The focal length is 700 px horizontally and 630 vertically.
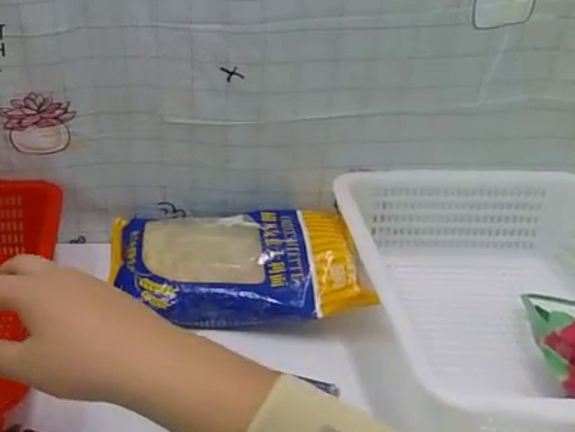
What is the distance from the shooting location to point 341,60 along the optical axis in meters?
0.717

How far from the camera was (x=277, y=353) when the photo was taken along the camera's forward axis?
0.716 metres

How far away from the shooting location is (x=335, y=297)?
714 mm

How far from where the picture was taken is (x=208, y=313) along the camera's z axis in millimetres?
711

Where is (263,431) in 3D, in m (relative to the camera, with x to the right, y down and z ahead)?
(-0.013, 0.116, 0.362)

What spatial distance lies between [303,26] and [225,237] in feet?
0.828

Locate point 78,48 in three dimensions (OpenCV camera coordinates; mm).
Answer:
(-199, -186, 668)

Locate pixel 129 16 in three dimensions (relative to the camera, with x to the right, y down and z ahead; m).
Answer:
(-0.144, -0.214, 0.657)

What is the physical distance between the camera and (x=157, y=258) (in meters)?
0.744

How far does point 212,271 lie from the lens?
744mm

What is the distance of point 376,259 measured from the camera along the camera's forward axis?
704 mm

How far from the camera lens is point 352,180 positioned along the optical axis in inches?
32.11

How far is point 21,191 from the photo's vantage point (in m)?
0.723
